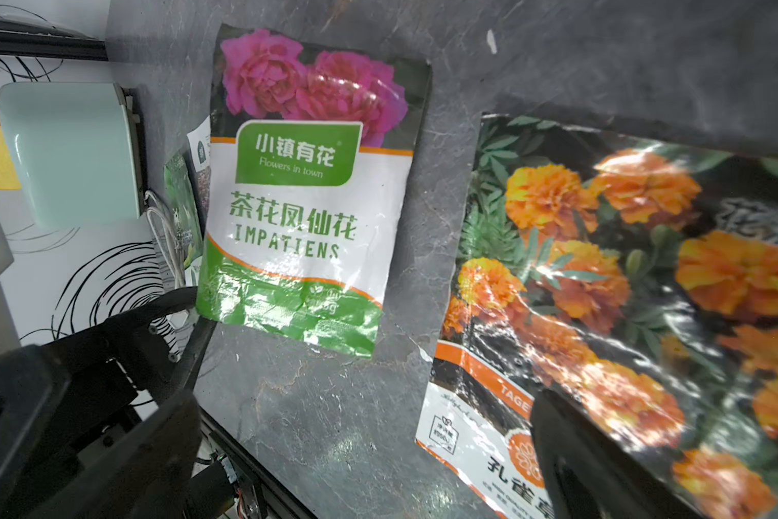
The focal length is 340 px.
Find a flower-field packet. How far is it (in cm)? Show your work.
Pixel: (314, 112)
Opposite edges: (269, 332), (326, 48)
Span in the image = √((326 − 269)² + (332 − 48)²) = 290 px
Actual span ≈ 14.0 cm
Distance = focal length × actual span ÷ span in the image = 340 × 14.0 ÷ 290 = 16.4 cm
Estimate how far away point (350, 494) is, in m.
0.285
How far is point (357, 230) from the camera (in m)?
0.175
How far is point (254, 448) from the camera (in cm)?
45.4
